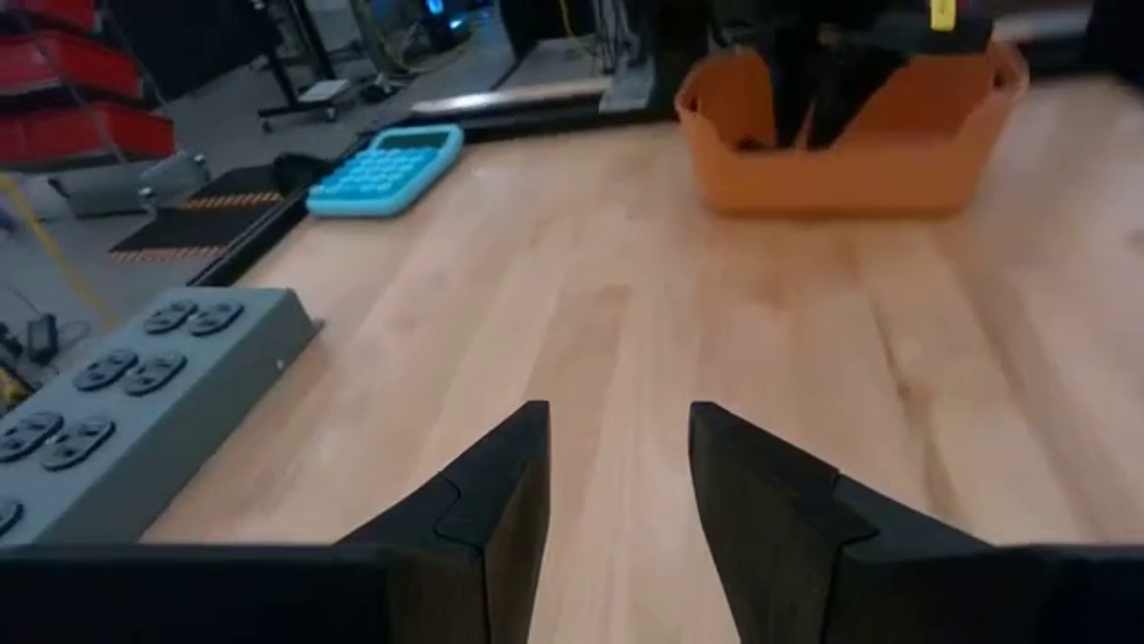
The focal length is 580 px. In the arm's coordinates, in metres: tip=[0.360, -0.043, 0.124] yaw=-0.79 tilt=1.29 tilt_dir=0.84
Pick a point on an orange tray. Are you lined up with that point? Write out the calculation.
Orange tray: at (900, 169)
Spot straight below the gripper: below the image
Offset right in the image ≈ 0.178 m
Offset up in the image ≈ 0.275 m
Image right, in the arm's axes = (cos(yaw), sin(yaw)) = (cos(-0.79), sin(-0.79)) = (0.704, -0.710)
Image up, in the arm's axes = (-sin(yaw), cos(yaw)) = (0.710, 0.704)
Move = offset right × image right + offset up × image up = 0.178 × (0.704, -0.710) + 0.275 × (0.710, 0.704) = (0.321, 0.067) m
Goal = tip + move = (0.360, -0.043) + (0.321, 0.067) = (0.681, 0.024) m
Length of the move = √(0.321² + 0.067²) = 0.328 m
Lined up (within 0.02 m)? 0.328 ≥ 0.02, so no
